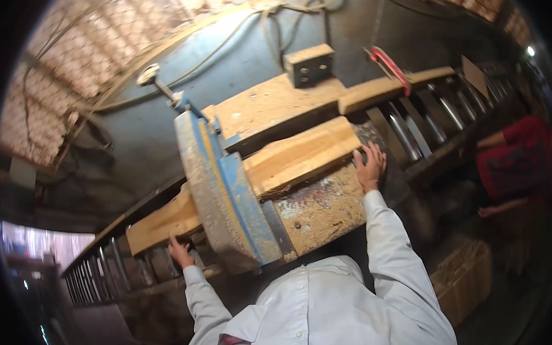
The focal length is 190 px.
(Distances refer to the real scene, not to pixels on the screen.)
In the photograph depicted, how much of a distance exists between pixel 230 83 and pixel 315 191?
0.759 metres

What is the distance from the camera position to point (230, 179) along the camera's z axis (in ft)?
1.961

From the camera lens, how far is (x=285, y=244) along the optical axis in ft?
1.877

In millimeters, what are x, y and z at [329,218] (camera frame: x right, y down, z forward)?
(176, 150, 594)

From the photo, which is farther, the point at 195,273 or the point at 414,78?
the point at 414,78

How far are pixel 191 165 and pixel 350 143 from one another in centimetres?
49.1

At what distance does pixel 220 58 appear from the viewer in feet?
2.465

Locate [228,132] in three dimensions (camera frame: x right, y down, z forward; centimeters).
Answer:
(-18.7, -15.9, 71.9)

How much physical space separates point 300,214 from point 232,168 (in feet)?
0.881

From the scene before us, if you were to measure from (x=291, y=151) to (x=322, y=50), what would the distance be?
39.8 centimetres

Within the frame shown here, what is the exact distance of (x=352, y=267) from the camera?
20.94 inches

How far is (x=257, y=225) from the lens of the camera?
0.562m

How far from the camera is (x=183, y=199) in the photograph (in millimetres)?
625

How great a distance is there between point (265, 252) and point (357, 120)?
587 mm

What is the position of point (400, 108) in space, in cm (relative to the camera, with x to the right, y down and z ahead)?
(56.6, -30.0, 70.1)

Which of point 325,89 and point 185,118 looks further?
point 325,89

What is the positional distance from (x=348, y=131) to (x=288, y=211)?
1.112 feet

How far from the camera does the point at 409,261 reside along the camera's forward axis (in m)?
0.297

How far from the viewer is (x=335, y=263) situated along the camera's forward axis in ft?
1.775

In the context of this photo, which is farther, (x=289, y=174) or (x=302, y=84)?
(x=302, y=84)

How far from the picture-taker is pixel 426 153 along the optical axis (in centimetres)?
59.7
